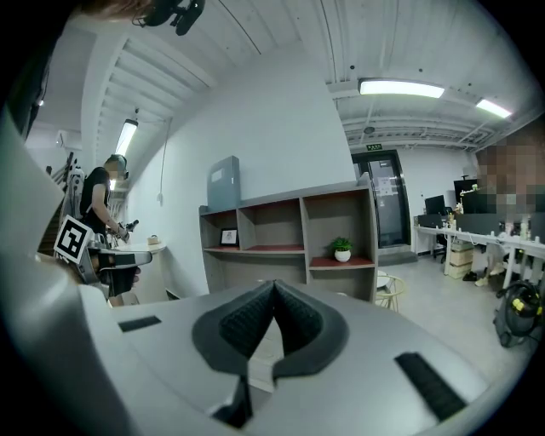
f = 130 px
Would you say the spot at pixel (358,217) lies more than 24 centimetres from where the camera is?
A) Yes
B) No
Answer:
A
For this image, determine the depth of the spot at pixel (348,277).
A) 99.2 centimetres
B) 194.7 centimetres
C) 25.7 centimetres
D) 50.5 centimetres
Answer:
D
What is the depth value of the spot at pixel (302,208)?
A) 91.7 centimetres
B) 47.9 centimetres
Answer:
B
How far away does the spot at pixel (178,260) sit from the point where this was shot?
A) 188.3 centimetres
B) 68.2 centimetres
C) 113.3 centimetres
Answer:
C
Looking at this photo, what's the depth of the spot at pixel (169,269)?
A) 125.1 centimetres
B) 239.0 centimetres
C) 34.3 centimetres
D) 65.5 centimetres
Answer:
A
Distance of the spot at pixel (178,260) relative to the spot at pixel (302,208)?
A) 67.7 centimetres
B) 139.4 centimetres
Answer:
B
